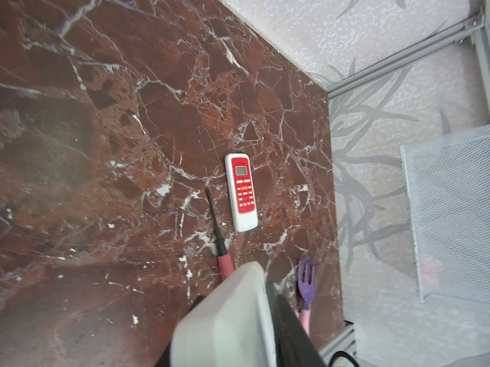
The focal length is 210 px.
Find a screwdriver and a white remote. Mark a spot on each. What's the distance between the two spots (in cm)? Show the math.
Screwdriver: pixel (224, 262), depth ≈ 34.3 cm
White remote: pixel (241, 191), depth ≈ 38.5 cm
Gap in the image plane ≈ 11.0 cm
Depth gap = 38.5 - 34.3 = 4.2 cm
Total distance = √(gap in the image plane² + depth gap²) = √(11.0² + 4.2²) = 11.8 cm
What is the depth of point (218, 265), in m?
0.354
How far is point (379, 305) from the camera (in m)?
0.621
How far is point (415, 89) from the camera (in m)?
0.601
